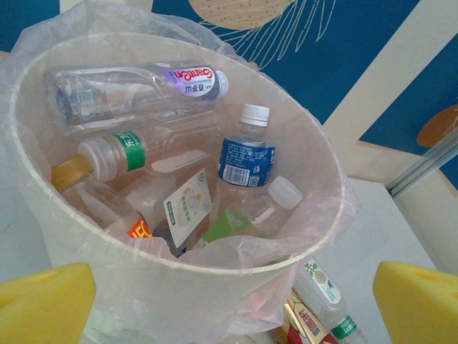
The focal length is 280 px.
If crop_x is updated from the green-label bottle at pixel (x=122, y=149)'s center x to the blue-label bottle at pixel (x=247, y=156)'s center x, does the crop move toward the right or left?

right

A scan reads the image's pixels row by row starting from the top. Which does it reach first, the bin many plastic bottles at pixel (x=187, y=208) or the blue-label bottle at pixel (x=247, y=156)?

the blue-label bottle

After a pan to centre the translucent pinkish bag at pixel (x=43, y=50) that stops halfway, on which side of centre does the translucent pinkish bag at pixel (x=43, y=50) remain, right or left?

left

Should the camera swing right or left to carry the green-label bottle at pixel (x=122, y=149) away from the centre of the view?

right

